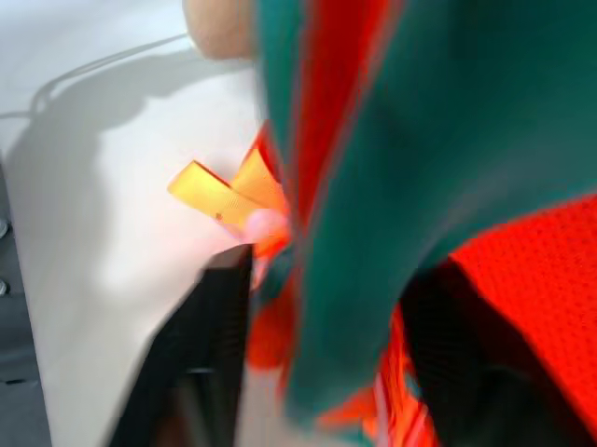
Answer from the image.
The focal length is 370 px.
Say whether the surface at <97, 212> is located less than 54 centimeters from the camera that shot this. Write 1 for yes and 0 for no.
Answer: 1
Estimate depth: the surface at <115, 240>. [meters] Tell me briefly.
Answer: The range from the camera to the surface at <115, 240> is 0.264 meters.
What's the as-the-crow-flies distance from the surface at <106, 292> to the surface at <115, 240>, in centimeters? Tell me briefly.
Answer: Going straight from the surface at <106, 292> to the surface at <115, 240> covers 4.0 centimeters.
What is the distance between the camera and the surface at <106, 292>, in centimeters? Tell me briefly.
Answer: The range from the camera to the surface at <106, 292> is 24.4 centimeters.
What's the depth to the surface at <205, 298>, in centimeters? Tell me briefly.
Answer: Looking through the camera, the surface at <205, 298> is about 7.2 centimeters away.
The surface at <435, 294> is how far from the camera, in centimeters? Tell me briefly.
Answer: The camera is separated from the surface at <435, 294> by 6.8 centimeters.
